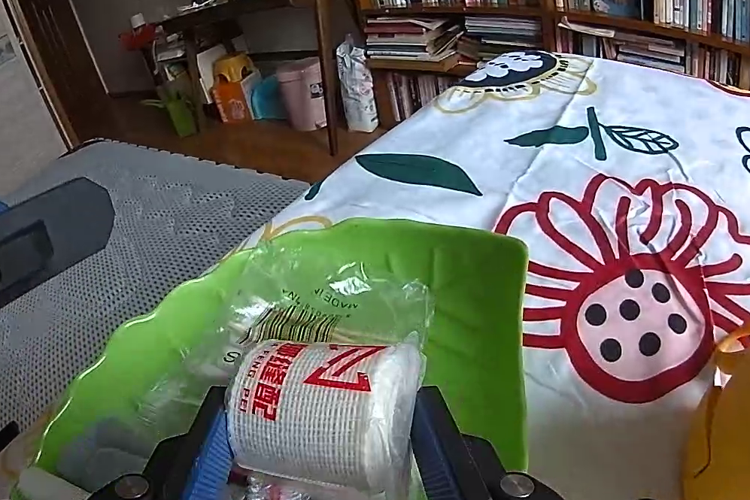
how wide would u say the white gauze roll @ <317, 413> is
Measure in metres.
Answer:
0.043
